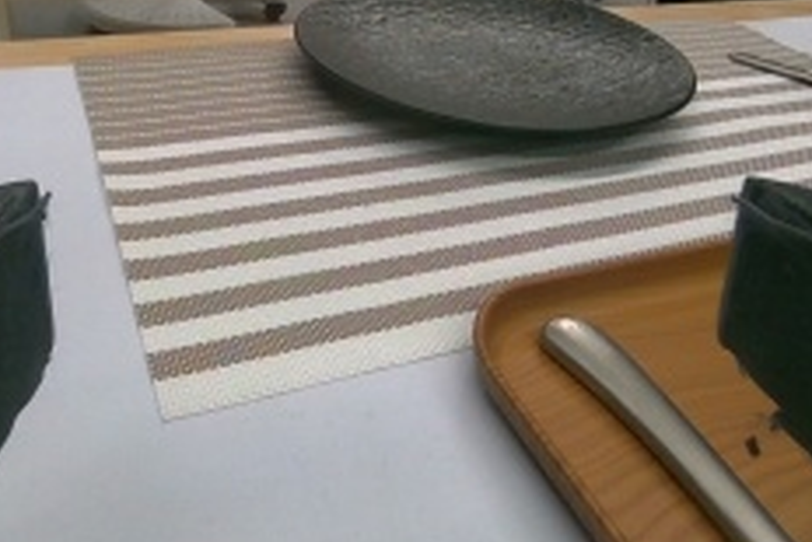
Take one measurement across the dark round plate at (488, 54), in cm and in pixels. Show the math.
True size ≈ 20.1 cm
Edge pixels: (300, 17), (691, 95)
Apparent size = √((691 − 300)² + (95 − 17)²) = 399 px
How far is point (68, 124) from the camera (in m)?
0.343
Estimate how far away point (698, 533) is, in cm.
17.6
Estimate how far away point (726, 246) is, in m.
0.267
